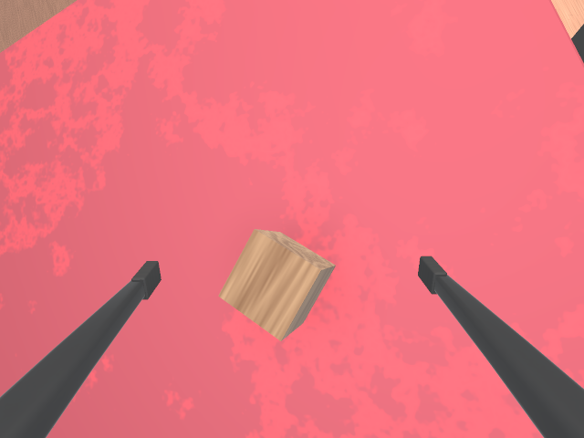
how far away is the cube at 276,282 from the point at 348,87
12.4 cm.

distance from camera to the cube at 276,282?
16.4 cm.

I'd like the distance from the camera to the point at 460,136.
18.1 cm.

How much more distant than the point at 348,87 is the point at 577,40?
44.6 cm.

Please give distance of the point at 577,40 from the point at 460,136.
72.1 cm.

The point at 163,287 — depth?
23.0 cm.

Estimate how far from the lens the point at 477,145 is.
17.8 cm.

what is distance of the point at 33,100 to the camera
28.3 cm.

